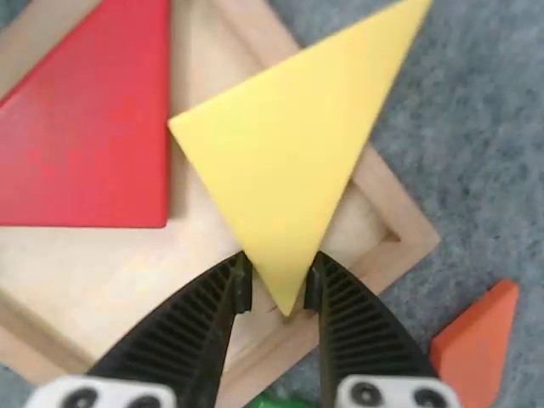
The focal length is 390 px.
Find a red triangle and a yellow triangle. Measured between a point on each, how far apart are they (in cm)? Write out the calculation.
Red triangle: pixel (83, 140), depth ≈ 11.3 cm
Yellow triangle: pixel (273, 146), depth ≈ 11.5 cm
Difference across the image ≈ 5.5 cm
Depth difference = 11.5 - 11.3 = 0.2 cm
Total distance = sqrt(difference across the image^2 + depth difference^2) = sqrt(5.5^2 + 0.2^2) = 5.5 cm
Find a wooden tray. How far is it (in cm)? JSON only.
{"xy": [78, 286], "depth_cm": 12.9}
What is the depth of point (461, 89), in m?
0.13
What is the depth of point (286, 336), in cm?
14.0
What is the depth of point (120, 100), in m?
0.11
